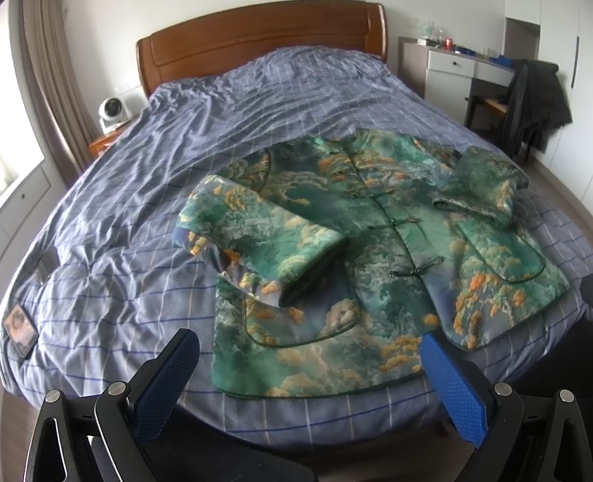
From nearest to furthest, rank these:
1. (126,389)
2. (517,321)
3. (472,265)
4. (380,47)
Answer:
(126,389)
(517,321)
(472,265)
(380,47)

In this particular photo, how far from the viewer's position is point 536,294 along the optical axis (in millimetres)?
254

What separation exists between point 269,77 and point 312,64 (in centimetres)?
26.9

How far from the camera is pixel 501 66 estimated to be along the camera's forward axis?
4.504ft

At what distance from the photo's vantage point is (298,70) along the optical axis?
1342 millimetres

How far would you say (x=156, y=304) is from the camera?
0.369 m

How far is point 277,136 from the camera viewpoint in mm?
754

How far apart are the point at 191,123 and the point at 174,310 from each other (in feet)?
3.010

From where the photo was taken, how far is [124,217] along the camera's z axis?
21.42 inches

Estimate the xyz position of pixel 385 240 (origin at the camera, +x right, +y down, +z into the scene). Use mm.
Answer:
(130, -2, 379)

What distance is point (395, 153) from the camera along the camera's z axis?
586mm

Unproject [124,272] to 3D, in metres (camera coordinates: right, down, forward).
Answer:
(-0.327, 0.054, 0.431)

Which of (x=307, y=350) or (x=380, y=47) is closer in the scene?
(x=307, y=350)

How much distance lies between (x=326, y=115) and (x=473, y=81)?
5.907 ft

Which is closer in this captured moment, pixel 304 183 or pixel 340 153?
pixel 304 183

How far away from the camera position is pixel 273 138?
29.32 inches

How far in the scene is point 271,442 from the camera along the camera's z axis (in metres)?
0.248

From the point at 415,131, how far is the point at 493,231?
1.580 feet

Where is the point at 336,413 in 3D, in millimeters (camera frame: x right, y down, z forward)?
(44, 197, 259)

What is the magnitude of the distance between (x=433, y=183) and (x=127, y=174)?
870 mm

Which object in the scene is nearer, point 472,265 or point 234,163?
point 472,265

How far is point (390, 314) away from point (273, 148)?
47.5 centimetres

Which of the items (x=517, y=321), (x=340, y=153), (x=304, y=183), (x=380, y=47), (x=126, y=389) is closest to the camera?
(x=126, y=389)
